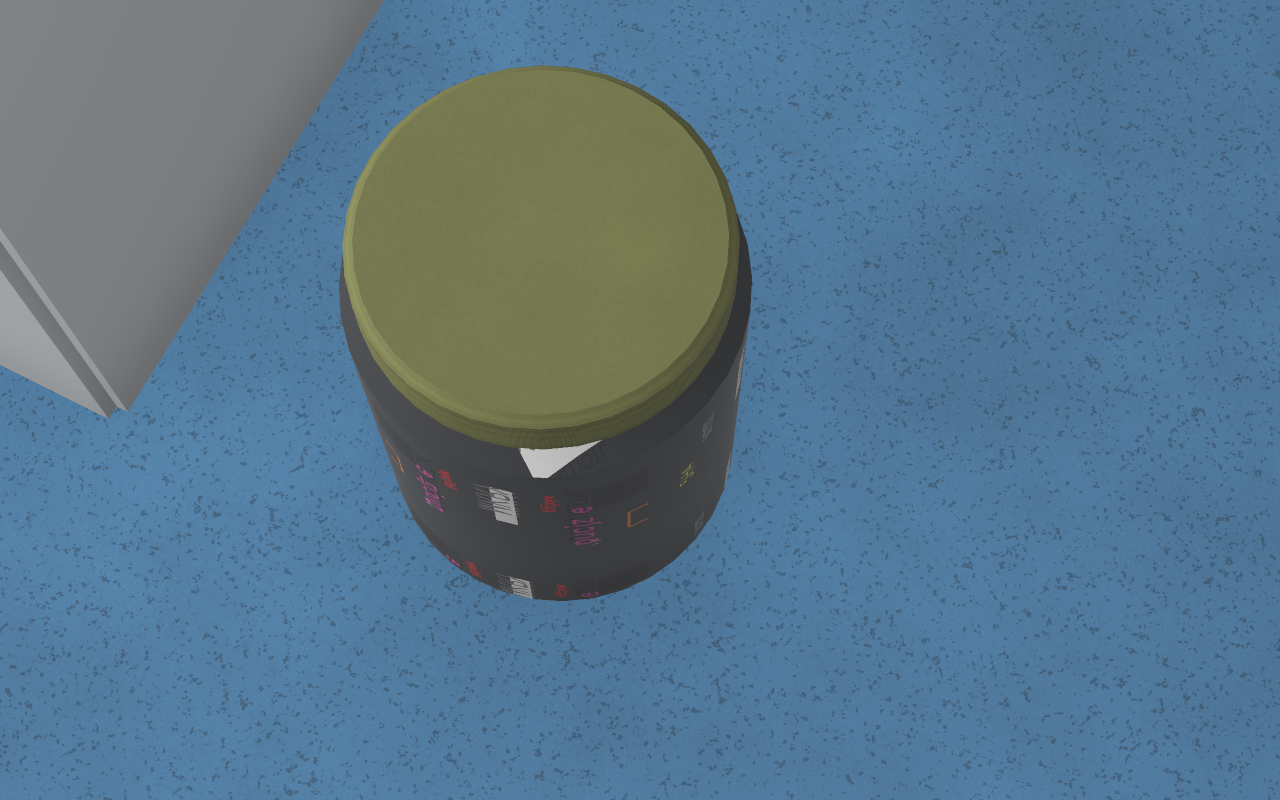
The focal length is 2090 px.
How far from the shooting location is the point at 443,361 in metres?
0.365

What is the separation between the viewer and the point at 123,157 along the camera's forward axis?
1.391ft

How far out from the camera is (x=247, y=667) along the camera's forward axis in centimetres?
46.5

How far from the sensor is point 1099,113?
511 mm

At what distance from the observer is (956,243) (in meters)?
0.499

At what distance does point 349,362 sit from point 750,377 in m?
0.094

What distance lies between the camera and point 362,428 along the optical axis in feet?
1.587

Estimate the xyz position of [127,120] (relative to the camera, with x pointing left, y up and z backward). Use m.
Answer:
(0.102, 0.056, -0.418)

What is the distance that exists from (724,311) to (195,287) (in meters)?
0.169

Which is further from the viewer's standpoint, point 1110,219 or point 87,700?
point 1110,219

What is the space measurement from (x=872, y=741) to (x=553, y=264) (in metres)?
0.148

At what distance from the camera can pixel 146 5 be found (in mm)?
404

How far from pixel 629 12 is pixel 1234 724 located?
0.731ft

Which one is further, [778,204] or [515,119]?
[778,204]

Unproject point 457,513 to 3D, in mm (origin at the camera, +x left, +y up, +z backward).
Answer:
(36, -23, -417)

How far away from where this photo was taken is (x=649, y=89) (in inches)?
20.21

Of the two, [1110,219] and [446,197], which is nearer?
[446,197]
